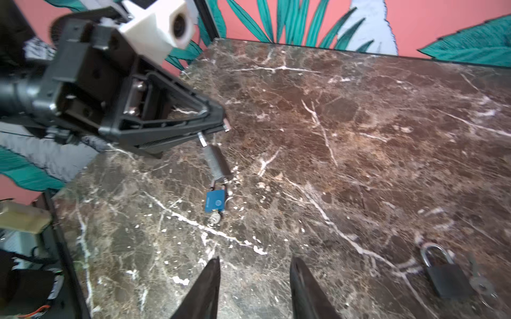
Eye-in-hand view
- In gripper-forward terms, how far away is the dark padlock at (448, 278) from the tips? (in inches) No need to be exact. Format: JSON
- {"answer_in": 2}
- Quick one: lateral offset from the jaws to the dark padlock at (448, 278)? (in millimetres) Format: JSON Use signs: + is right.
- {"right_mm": 212}
